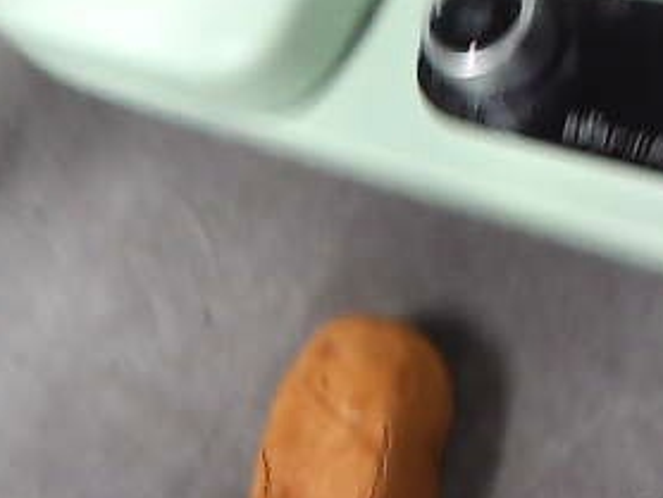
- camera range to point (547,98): 0.304m
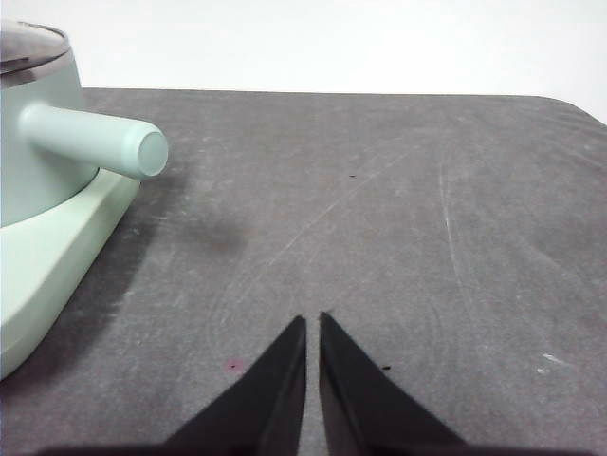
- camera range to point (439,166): 0.478m
